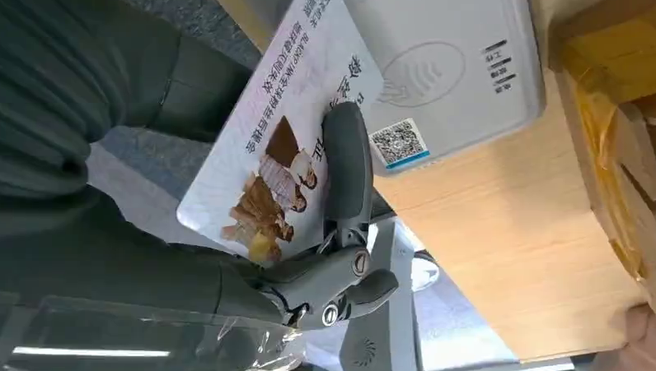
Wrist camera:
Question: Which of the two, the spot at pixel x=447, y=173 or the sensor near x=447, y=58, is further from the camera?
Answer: I think the spot at pixel x=447, y=173.

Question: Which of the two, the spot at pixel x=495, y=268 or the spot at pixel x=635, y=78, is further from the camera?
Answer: I think the spot at pixel x=495, y=268.

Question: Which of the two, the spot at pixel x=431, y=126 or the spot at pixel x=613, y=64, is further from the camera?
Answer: I think the spot at pixel x=431, y=126.

